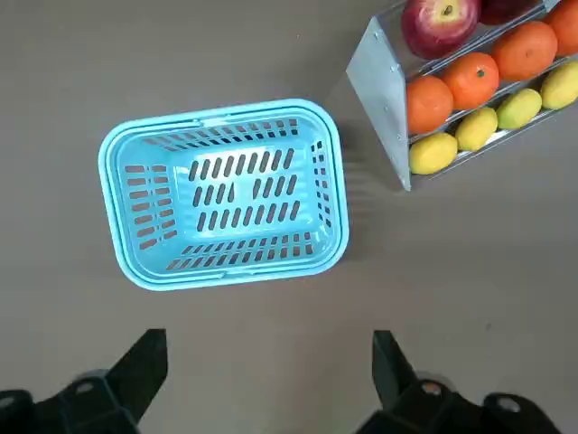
1. which way to nudge the arm for the fruit @ (x=436, y=26), left or right
Format: JSON
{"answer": "right"}
2. How far does the TCP still need to travel forward to reach the level of the fruit @ (x=436, y=26)? Report lengths in cm. Format: JSON
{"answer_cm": 23.9}
